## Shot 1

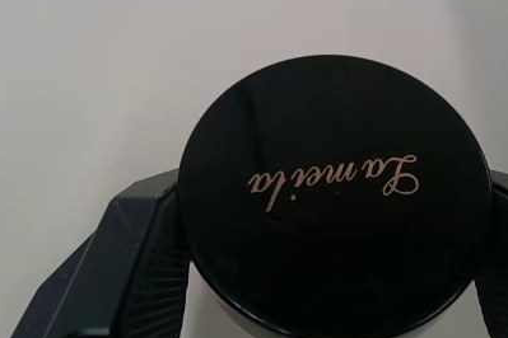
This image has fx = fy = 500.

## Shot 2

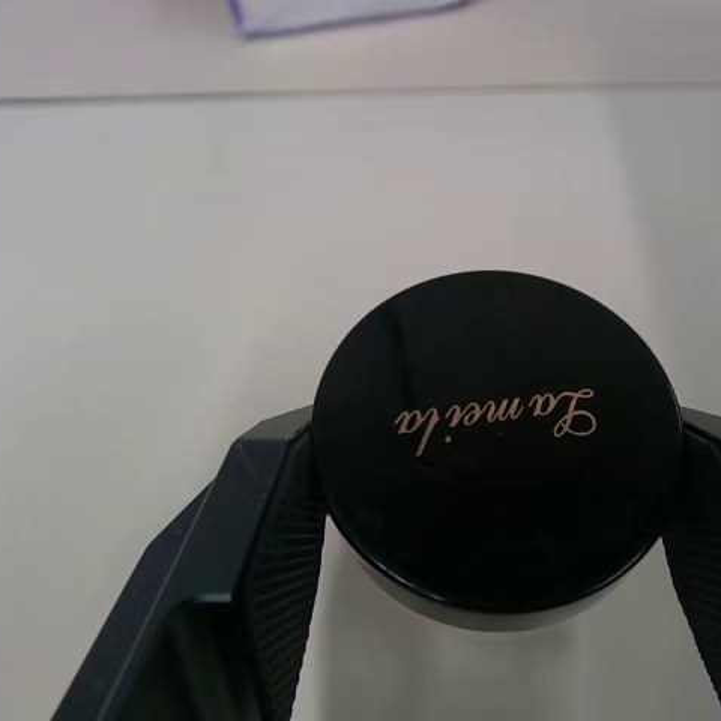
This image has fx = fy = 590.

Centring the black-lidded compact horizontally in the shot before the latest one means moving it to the left.
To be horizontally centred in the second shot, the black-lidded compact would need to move left.
